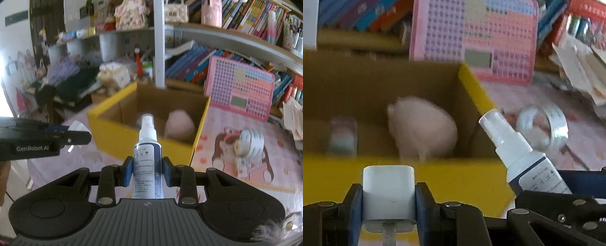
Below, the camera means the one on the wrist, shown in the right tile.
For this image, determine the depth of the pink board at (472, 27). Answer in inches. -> 26.4 in
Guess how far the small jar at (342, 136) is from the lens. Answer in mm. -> 356 mm
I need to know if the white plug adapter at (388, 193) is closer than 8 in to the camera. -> yep
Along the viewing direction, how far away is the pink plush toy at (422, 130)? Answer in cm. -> 37.6 cm
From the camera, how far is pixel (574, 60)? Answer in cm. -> 76.3 cm
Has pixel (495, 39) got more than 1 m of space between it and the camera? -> nope
